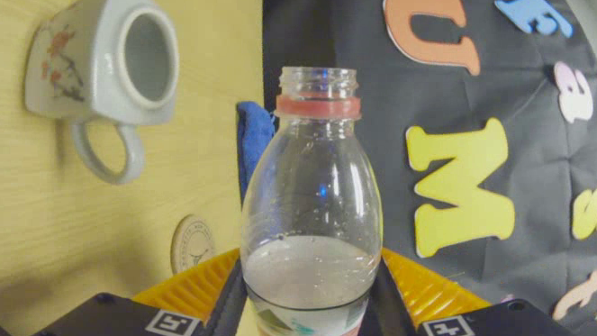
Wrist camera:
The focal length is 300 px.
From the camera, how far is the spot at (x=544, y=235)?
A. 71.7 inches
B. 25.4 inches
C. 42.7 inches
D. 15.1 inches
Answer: B
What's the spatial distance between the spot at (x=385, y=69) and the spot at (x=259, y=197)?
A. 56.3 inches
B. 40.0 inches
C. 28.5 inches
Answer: C
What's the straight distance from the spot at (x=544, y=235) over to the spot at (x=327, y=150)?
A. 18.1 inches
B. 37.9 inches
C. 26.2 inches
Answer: B
